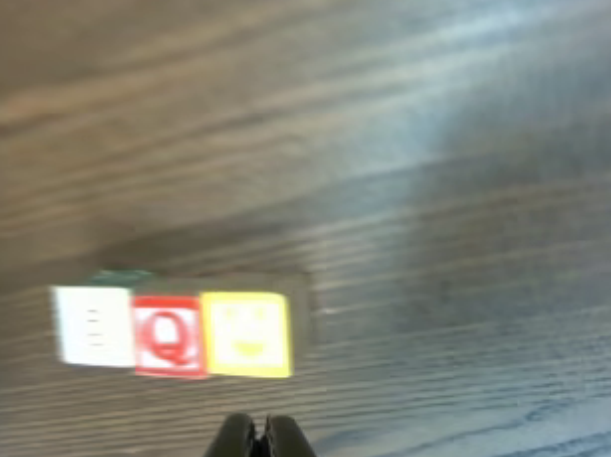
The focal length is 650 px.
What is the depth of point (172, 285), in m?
0.247
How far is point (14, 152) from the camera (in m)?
0.280
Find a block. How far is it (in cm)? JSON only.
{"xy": [92, 306], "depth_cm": 24.1}
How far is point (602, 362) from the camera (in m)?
0.213
